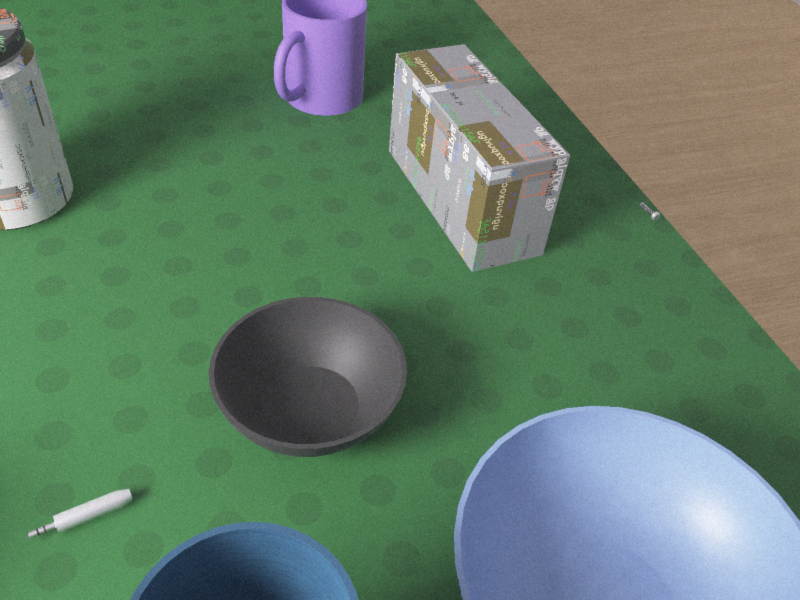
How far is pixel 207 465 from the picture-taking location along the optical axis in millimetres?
447

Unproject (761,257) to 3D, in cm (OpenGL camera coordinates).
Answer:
(91.1, 10.7, -191.3)

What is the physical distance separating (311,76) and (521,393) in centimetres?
36.8

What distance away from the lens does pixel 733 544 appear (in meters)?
0.408

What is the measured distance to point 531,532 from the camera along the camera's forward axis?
422 millimetres

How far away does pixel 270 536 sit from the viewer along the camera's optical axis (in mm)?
308

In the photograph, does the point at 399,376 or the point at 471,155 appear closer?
the point at 399,376

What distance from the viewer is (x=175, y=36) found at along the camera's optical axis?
0.813 metres

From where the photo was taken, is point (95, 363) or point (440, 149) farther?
point (440, 149)

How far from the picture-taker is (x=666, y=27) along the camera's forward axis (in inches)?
111.28

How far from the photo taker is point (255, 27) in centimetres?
84.1

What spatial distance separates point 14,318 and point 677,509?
440mm

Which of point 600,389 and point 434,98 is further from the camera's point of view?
point 434,98

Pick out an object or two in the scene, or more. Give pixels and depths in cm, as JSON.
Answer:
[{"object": "plug", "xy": [86, 512], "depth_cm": 41.1}, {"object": "bowl", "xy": [307, 375], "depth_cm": 49.5}]

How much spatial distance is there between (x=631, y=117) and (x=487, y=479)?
2.161 metres

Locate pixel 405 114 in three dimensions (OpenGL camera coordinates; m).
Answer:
(0.005, 0.155, -0.633)

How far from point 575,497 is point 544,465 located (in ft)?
0.090

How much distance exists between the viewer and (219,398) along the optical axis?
1.411ft
